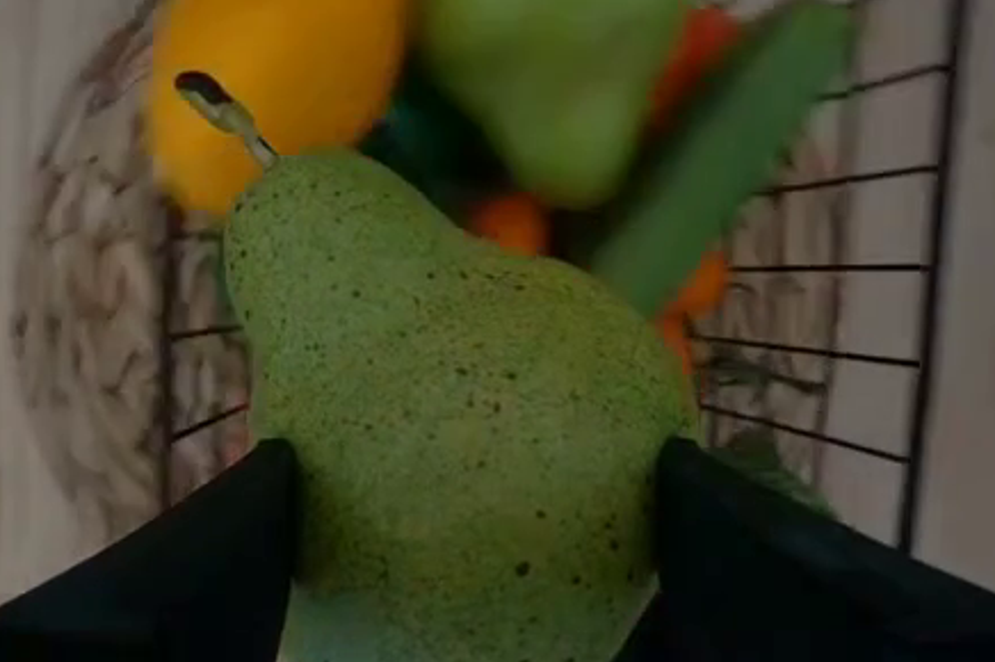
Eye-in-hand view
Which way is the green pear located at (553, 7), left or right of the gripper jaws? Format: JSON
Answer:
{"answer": "right"}
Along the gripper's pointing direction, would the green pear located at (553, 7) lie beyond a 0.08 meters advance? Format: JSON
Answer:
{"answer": true}
